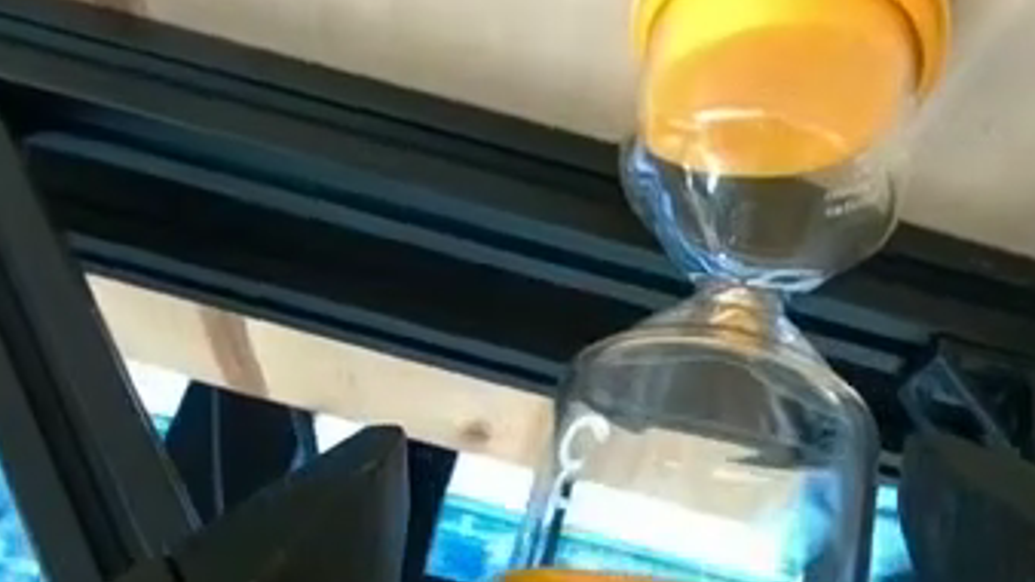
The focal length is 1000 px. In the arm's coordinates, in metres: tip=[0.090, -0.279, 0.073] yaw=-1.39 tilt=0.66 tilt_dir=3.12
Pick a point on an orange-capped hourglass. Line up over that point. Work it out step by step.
Orange-capped hourglass: pixel (754, 332)
Spot straight below the gripper: (680, 234)
Error right in the image ≈ 0.008 m
Error up in the image ≈ 0.013 m, after correcting for the viewing angle (in raw pixels, the point is below the landing spot)
Image right, in the arm's axes = (cos(yaw), sin(yaw)) = (cos(-1.39), sin(-1.39)) = (0.180, -0.984)
Image up, in the arm's axes = (-sin(yaw), cos(yaw)) = (0.984, 0.180)
Move = error right × image right + error up × image up = 0.008 × (0.180, -0.984) + 0.013 × (0.984, 0.180) = (0.014, -0.006) m
Target = tip + move = (0.090, -0.279) + (0.014, -0.006) = (0.104, -0.285) m
Length of the move = √(0.014² + (-0.006)²) = 0.015 m
Lined up before the move (within 0.02 m)? 0.015 < 0.02, so yes
